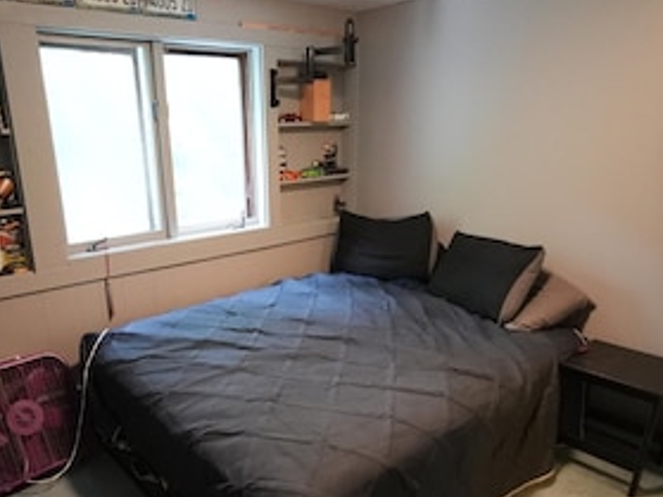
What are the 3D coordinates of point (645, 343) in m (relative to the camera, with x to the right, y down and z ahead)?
(1.47, 0.49, 2.74)

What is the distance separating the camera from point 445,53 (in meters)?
3.32

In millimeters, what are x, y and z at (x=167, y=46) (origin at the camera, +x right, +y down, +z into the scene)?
(-957, -1111, 2995)

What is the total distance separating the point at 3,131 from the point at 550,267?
282cm

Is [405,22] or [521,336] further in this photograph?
[405,22]

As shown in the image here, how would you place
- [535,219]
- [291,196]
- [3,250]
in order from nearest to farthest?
1. [3,250]
2. [535,219]
3. [291,196]

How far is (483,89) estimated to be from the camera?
3.17 meters

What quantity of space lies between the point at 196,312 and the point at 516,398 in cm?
159

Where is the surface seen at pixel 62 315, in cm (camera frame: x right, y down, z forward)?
(-142, 35, 256)

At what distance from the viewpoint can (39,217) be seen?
243cm

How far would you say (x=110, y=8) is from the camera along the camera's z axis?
2.59 meters

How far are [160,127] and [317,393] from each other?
1.76 meters

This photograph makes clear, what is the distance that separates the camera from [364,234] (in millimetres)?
3620

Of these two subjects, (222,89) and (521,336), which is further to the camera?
(222,89)

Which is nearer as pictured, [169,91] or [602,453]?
[602,453]

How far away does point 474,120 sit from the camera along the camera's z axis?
3.23 m

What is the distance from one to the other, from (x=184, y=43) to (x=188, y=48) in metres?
0.10

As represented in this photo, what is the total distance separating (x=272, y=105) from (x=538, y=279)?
1858 millimetres

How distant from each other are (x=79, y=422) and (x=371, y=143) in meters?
2.56

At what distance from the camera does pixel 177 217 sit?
3058 millimetres

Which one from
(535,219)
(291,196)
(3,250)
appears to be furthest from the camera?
(291,196)

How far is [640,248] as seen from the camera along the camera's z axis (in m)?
2.71

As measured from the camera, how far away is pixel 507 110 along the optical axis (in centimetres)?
309
